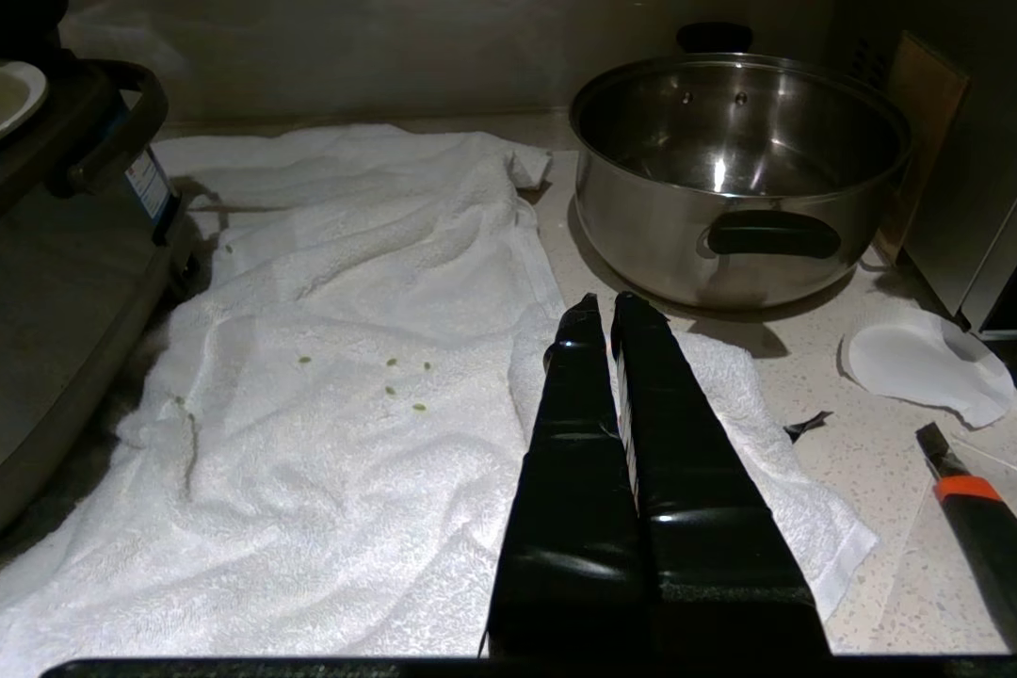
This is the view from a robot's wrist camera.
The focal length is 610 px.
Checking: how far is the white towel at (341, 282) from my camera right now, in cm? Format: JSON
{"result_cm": 46.0}
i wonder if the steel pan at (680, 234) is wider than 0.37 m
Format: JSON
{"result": false}
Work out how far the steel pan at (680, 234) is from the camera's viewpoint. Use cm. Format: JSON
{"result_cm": 39.2}
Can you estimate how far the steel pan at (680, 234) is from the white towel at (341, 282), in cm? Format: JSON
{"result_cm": 25.4}
